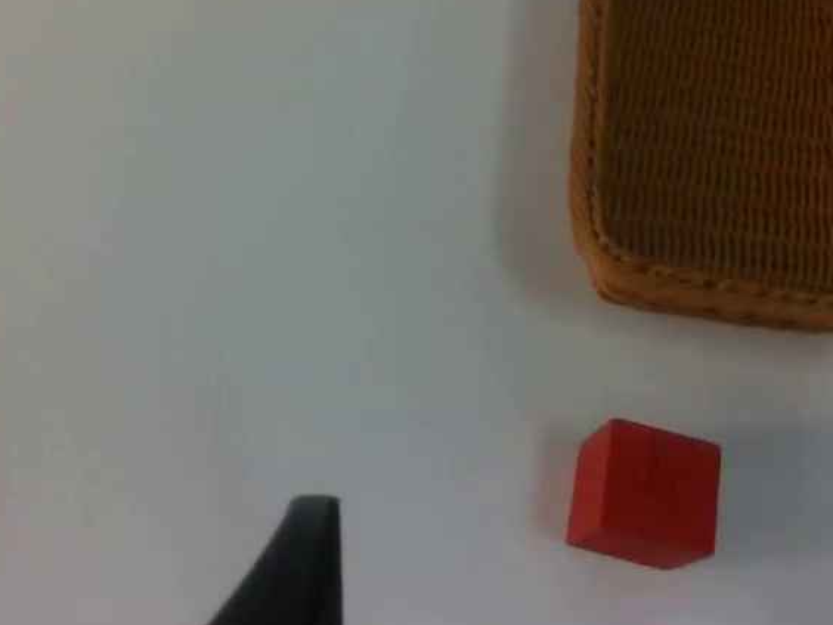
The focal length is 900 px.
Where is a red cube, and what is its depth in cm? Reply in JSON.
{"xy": [643, 494], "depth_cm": 38.1}
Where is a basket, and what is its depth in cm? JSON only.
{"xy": [700, 129], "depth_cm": 51.1}
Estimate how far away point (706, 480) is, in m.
0.39
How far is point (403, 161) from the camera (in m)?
0.49
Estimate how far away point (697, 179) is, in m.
0.50
